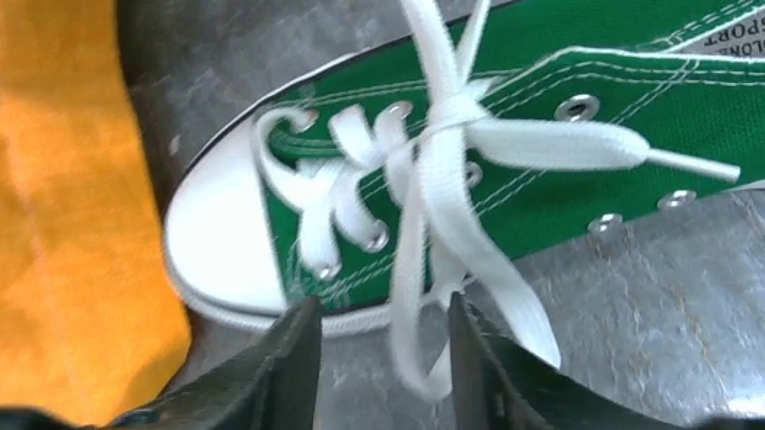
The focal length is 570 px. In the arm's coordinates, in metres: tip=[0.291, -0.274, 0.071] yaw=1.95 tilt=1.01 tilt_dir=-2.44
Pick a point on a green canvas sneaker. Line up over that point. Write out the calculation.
Green canvas sneaker: pixel (669, 79)
Where the gripper would land: (434, 302)
Error right in the picture ≈ 0.069 m
Error up in the picture ≈ 0.051 m
Picture right, in the arm's axes = (cos(yaw), sin(yaw)) = (cos(1.95), sin(1.95)) = (-0.370, 0.929)
Picture up, in the arm's axes = (-sin(yaw), cos(yaw)) = (-0.929, -0.370)
Move = error right · picture right + error up · picture up = 0.069 · (-0.370, 0.929) + 0.051 · (-0.929, -0.370) = (-0.073, 0.045) m
New position = tip + move = (0.291, -0.274) + (-0.073, 0.045) = (0.218, -0.229) m
Length of the move = √((-0.073)² + 0.045²) = 0.086 m
Already lined up (within 0.02 m)? 0.086 ≥ 0.02, so no
